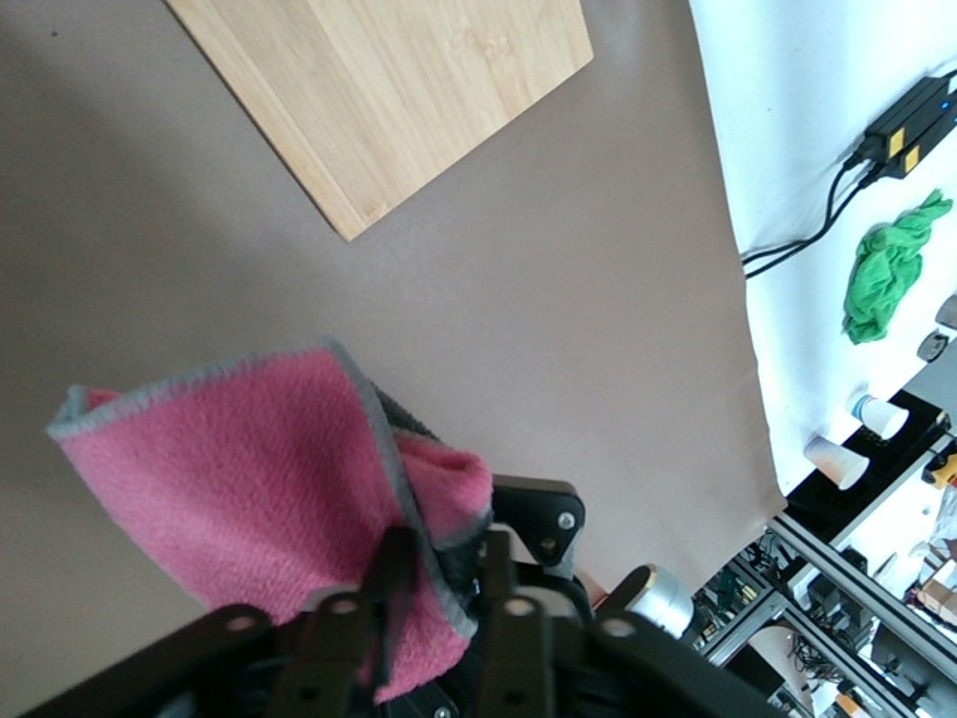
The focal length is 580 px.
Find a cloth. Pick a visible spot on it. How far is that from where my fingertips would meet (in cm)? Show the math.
Where the fingertips would meet: pixel (446, 584), depth ~ 16.4 cm
Cloth: pixel (260, 474), depth ~ 15.3 cm
Forward = object depth - fingertip depth = 15.3 - 16.4 = -1.1 cm
Right of the fingertips ~ -4.8 cm
Down from the fingertips ~ -3.3 cm
Total distance = sqrt(forward**2 + right**2 + down**2) = sqrt((-1.1)**2 + (-4.8)**2 + (-3.3)**2) = 5.9 cm
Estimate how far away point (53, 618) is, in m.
0.46
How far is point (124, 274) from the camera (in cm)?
36.6
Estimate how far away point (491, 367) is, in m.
0.58
